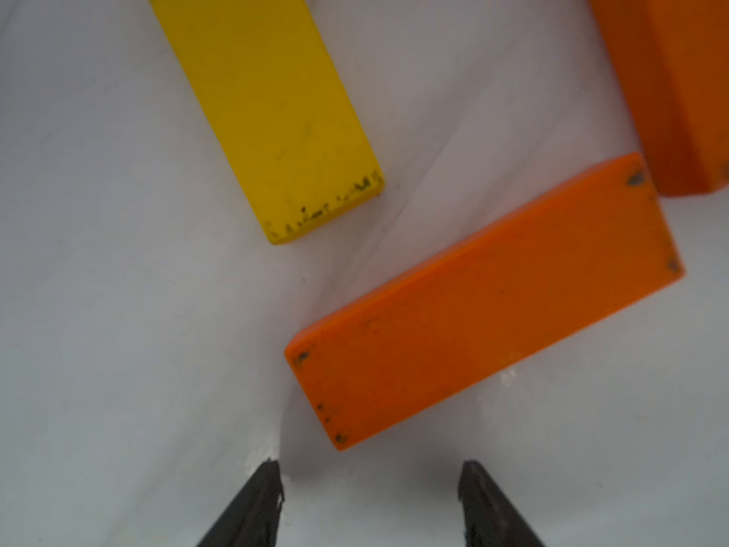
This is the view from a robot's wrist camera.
do i go right to grab the orange bottom block seen at (481, 300)? Answer yes or no. Answer: yes
How much further along its pointing direction must the tool tip go to reach the level of the orange bottom block seen at (481, 300)? Answer: 1.0 centimetres
